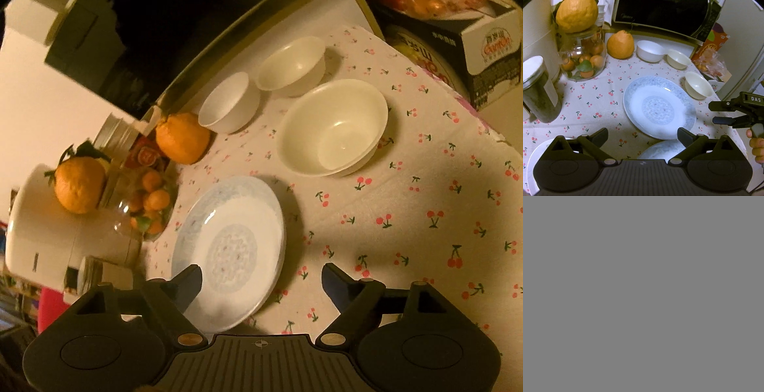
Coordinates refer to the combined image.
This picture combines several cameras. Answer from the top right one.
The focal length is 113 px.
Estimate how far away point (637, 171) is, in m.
0.05
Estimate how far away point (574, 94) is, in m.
0.22
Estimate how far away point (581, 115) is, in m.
0.20
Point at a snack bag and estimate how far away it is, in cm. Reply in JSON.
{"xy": [710, 63], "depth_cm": 60.0}
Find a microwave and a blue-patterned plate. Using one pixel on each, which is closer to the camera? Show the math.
Microwave: pixel (658, 13), depth ≈ 28.6 cm
Blue-patterned plate: pixel (658, 106), depth ≈ 25.8 cm
Comparison: 25.8 < 28.6
Closer to the camera: blue-patterned plate
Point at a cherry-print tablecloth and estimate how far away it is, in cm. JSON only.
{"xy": [590, 99], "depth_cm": 22.6}
